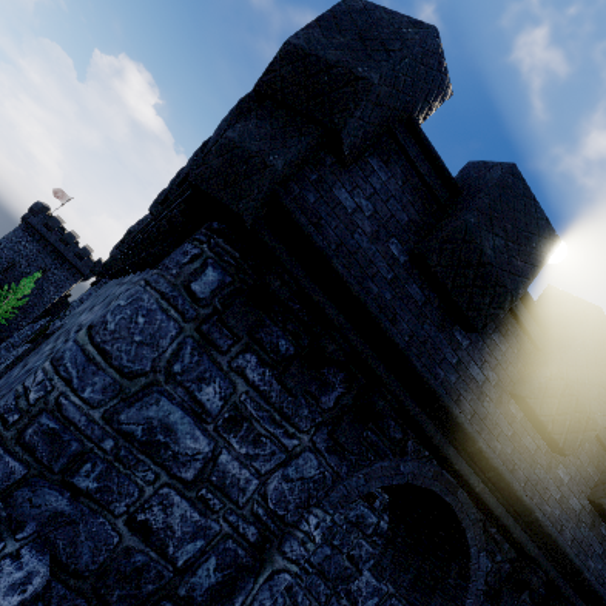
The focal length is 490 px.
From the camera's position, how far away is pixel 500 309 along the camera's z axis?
19.9 feet

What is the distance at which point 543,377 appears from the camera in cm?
649

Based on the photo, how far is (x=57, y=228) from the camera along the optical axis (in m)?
68.6

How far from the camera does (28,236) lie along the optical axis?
67778 millimetres

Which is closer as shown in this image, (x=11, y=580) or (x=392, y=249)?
(x=11, y=580)

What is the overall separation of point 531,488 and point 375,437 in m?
2.59

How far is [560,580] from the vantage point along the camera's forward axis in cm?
734

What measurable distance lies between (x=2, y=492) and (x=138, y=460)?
3.79 ft

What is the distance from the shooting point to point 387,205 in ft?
19.3

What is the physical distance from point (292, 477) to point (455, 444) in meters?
2.24

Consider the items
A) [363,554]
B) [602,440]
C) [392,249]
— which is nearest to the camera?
[392,249]

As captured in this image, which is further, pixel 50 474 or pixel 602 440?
pixel 602 440

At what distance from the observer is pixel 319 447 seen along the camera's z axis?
6.13 m

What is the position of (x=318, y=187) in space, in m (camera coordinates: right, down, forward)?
(0.19, -1.30, 5.50)

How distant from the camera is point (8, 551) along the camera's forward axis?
4.72m

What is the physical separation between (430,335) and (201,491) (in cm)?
324

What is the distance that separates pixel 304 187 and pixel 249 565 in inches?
171

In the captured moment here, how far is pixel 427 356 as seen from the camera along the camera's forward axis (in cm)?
616

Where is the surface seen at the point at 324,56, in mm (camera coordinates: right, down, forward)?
(257, -2764, 5436)

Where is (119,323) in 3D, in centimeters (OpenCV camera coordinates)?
(-187, 20, 530)

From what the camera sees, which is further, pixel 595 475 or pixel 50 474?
pixel 595 475

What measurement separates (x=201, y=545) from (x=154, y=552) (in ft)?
1.56

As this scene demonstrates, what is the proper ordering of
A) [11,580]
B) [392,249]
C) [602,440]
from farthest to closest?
1. [602,440]
2. [392,249]
3. [11,580]
